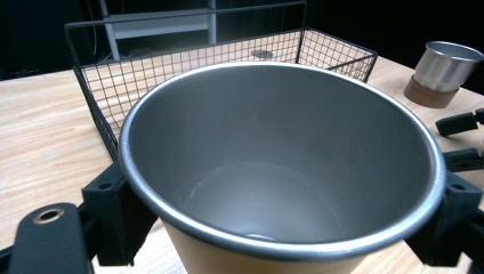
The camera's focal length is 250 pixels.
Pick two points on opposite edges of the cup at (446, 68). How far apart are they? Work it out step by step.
Actual size ≈ 10.8 cm
Opposite edges: (429, 106), (457, 45)
Apparent size = √((457 − 429)² + (106 − 45)²) = 67 px
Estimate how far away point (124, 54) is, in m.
2.03
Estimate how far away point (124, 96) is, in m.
0.37
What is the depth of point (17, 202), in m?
0.22
